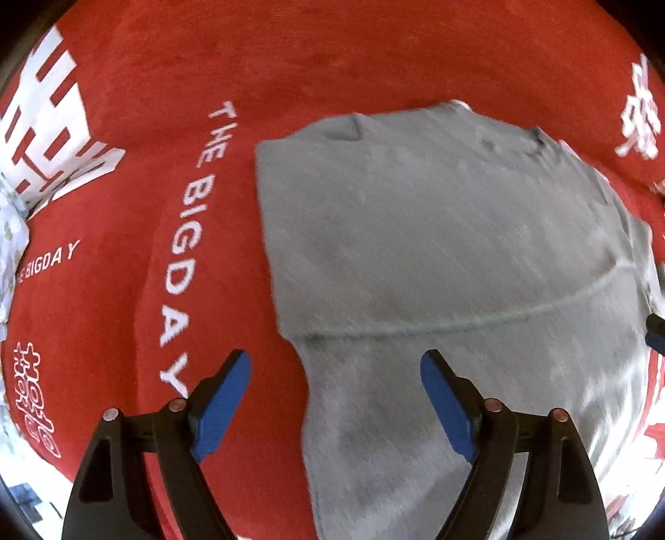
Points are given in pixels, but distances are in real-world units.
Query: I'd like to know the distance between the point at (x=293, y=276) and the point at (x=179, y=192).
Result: 180 mm
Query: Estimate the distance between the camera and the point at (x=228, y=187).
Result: 214 mm
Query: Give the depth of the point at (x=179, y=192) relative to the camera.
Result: 224 mm
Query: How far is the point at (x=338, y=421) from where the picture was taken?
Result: 133 mm
